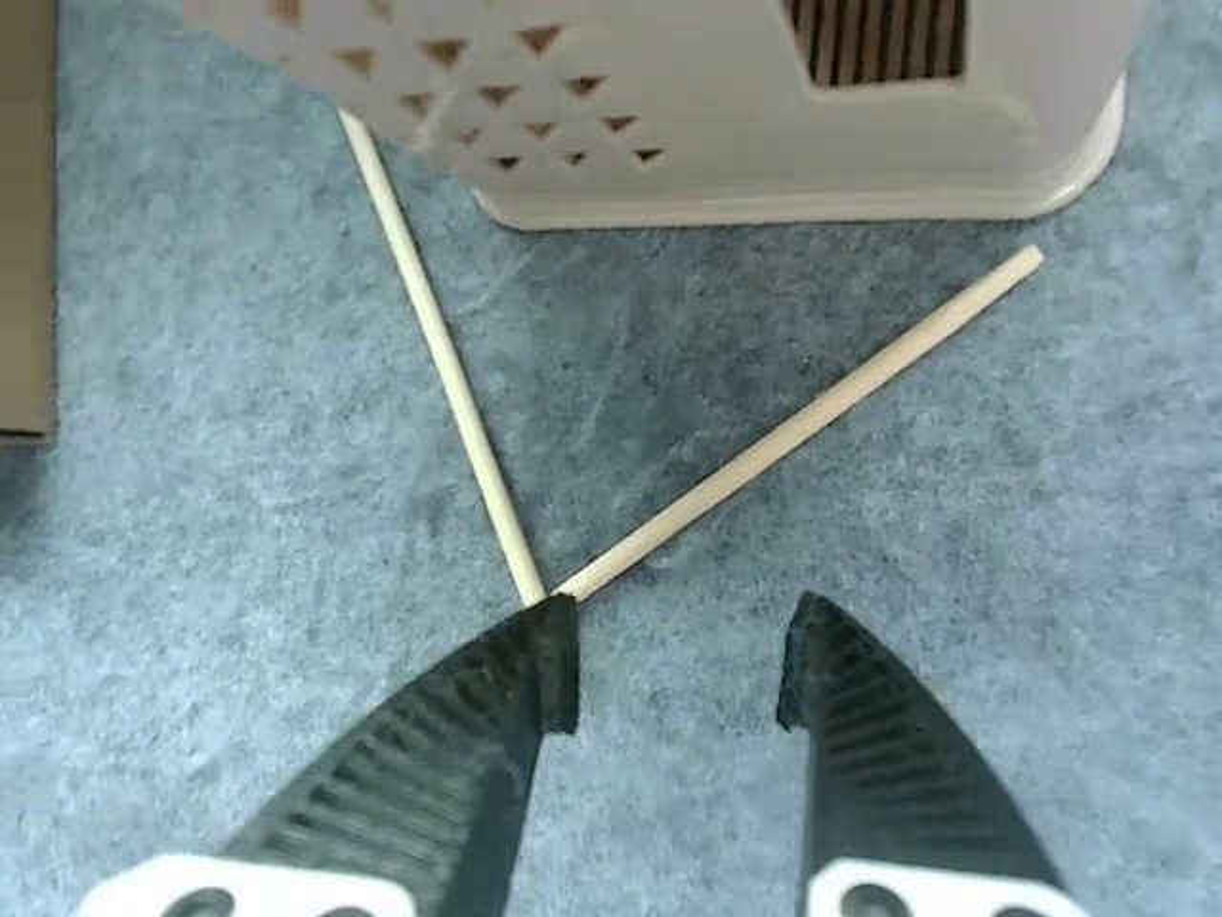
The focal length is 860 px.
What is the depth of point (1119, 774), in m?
0.162
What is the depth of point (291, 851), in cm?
7.9
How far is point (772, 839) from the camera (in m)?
0.184
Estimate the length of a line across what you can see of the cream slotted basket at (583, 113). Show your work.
Physical span ≈ 14.6 cm
Edge pixels: (358, 114), (1121, 114)
Apparent span = 1121 − 358 = 763 px
